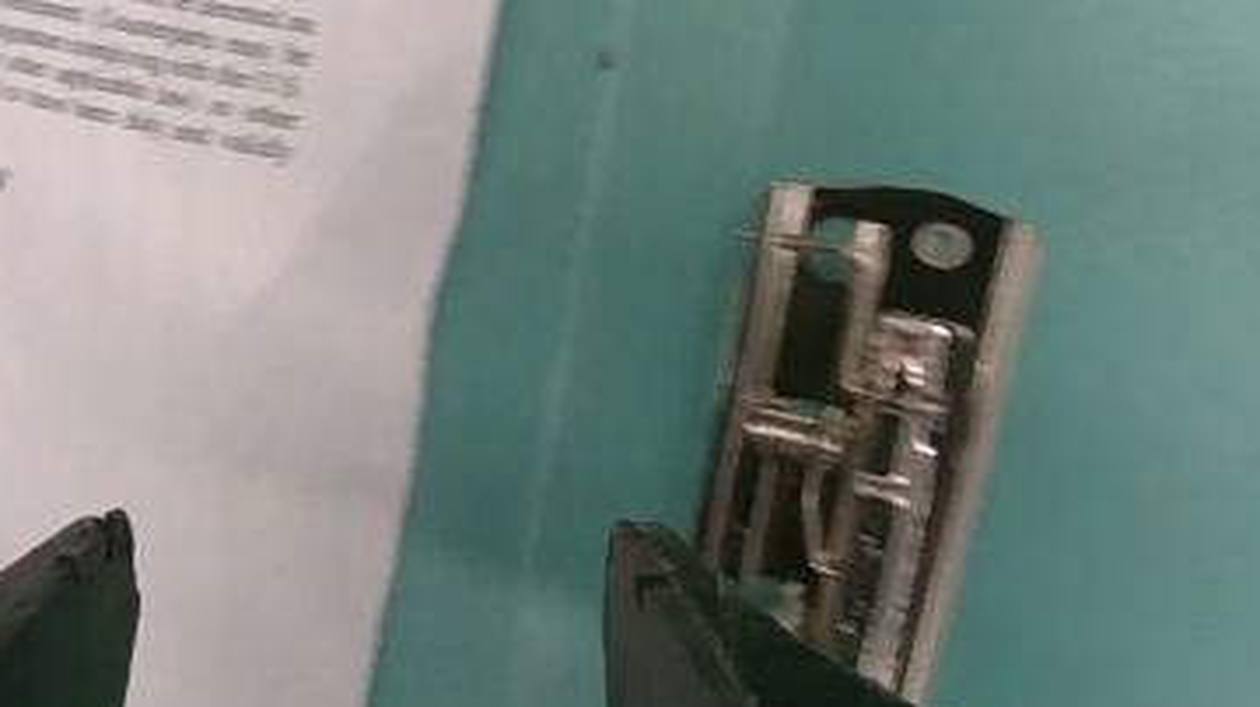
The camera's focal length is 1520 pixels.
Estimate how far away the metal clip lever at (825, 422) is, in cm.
18.8
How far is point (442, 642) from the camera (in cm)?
21.8
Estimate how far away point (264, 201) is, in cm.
21.6
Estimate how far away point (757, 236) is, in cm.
19.3
